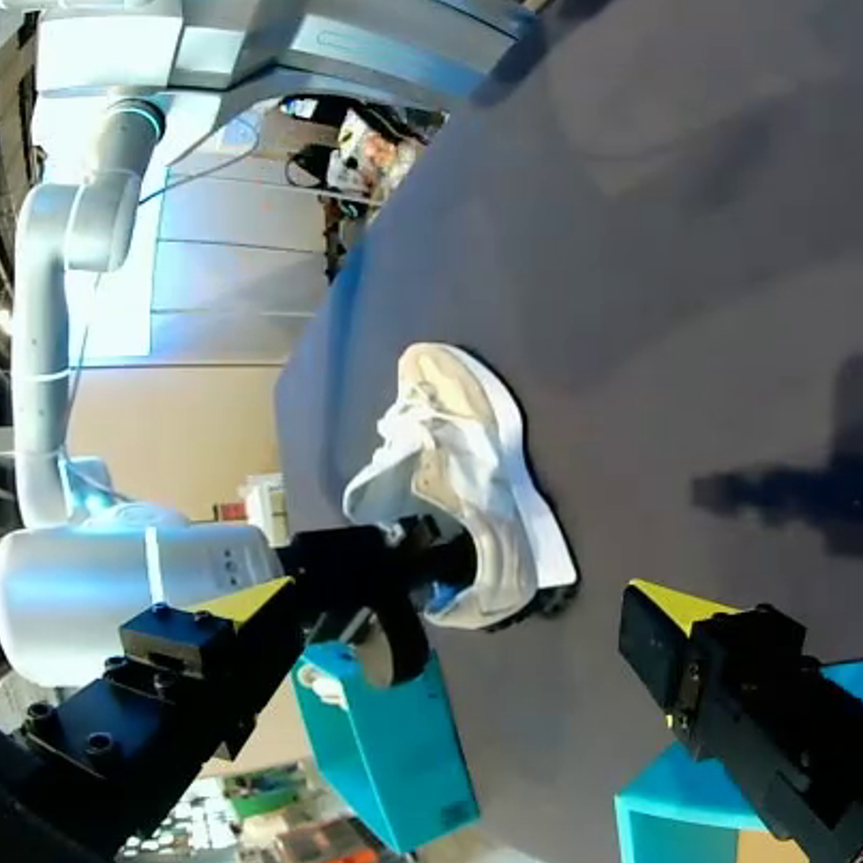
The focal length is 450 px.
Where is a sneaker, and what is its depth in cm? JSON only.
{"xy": [450, 461], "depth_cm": 34.7}
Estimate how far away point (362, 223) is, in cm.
257.5
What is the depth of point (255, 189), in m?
2.479
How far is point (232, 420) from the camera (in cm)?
216.8
